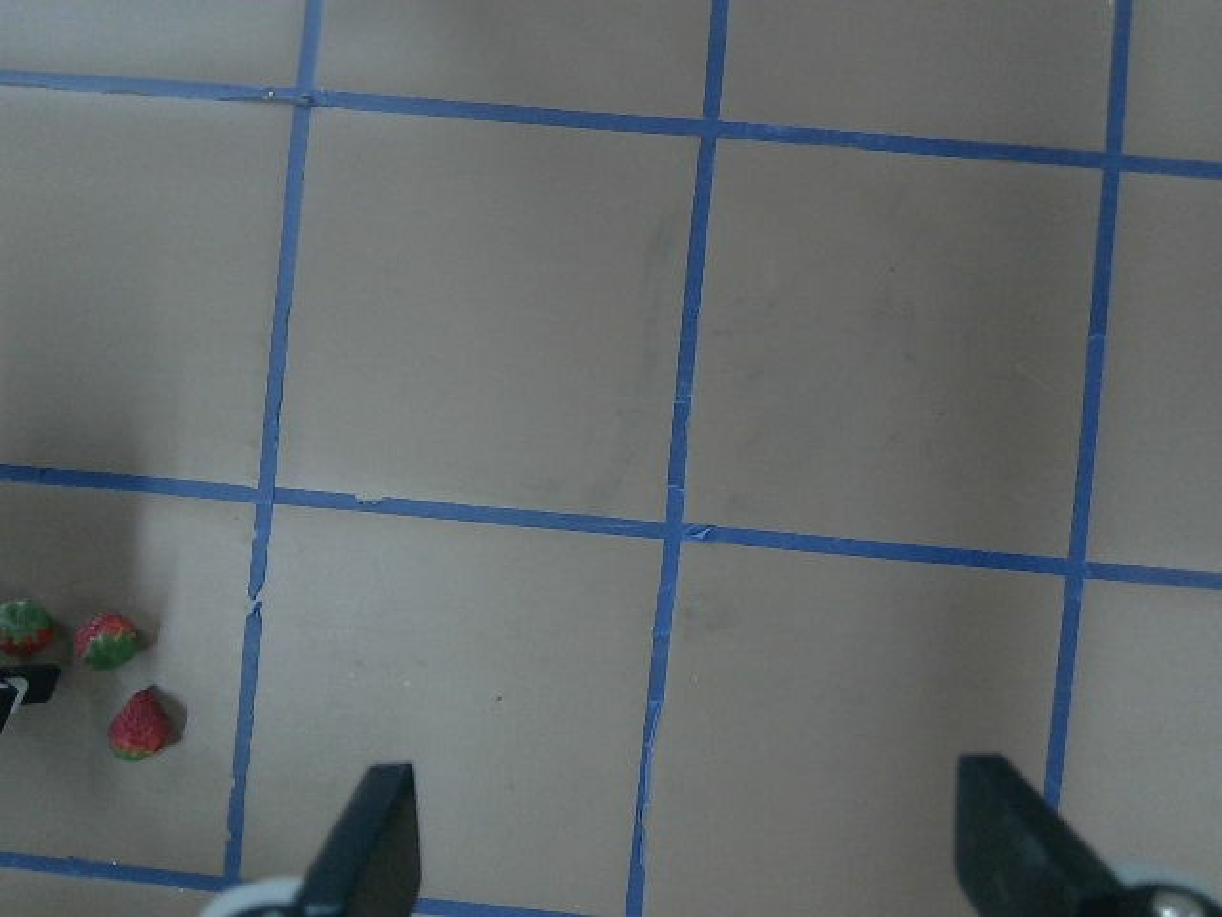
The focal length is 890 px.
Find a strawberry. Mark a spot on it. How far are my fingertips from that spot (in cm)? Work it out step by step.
Where the fingertips would meet: pixel (681, 780), depth ≈ 16.0 cm
Strawberry: pixel (142, 730), depth ≈ 51.5 cm
Forward = object depth - fingertip depth = 51.5 - 16.0 = 35.5 cm
Right of the fingertips ≈ -28.7 cm
Down from the fingertips ≈ 9.9 cm
Total distance = √(forward² + right² + down²) = √(35.5² + (-28.7)² + 9.9²) = 46.7 cm
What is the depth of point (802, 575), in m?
0.523
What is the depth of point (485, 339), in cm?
52.5
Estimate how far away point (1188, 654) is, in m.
0.517
